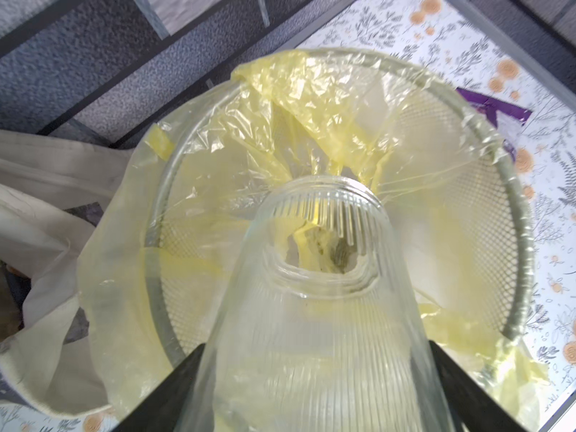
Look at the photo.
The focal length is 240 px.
The depth of the purple wrapper at (494, 108) is 0.38 m.
From the lens, the grey bucket at (520, 231) is about 0.13 m away.
The spot at (133, 385) lies at roughly 0.14 m from the camera.
Along the optical axis, the spot at (67, 150) is offset behind the spot at (514, 275) by 0.24 m.
The direct distance between the grey bucket at (520, 231) and the purple wrapper at (494, 108) works out to 0.38 m.
The spot at (83, 97) and the spot at (429, 169) differ in depth, and the closer of them is the spot at (429, 169).
Seen from the camera, the spot at (132, 393) lies at a depth of 0.14 m.
The vector from the spot at (514, 275) to the spot at (429, 169) has a length of 0.09 m.
